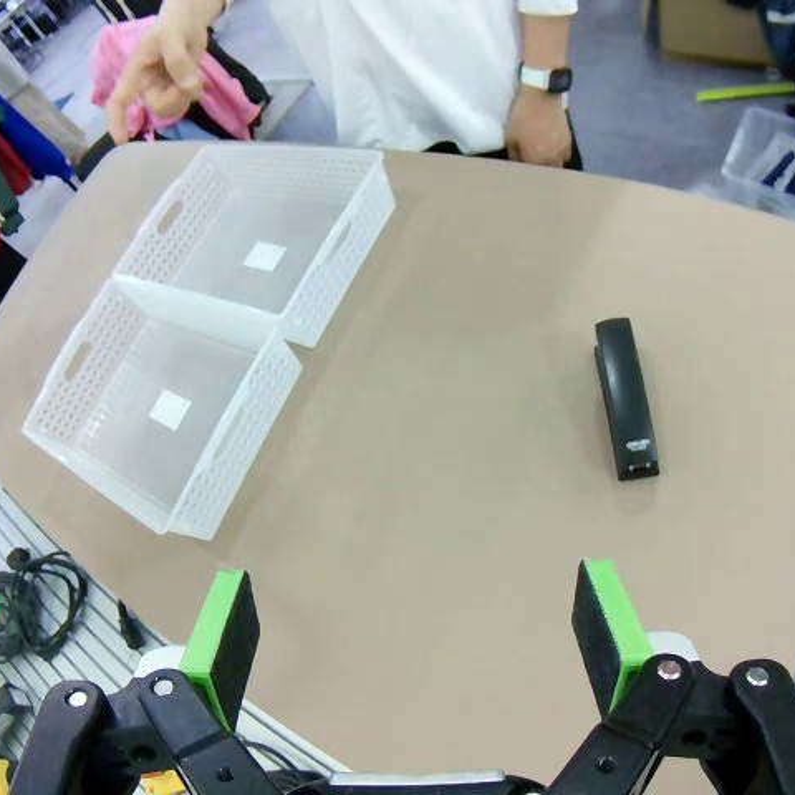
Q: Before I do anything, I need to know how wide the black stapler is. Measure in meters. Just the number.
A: 0.032
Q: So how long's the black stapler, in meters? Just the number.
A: 0.122
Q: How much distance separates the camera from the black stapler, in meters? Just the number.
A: 0.420
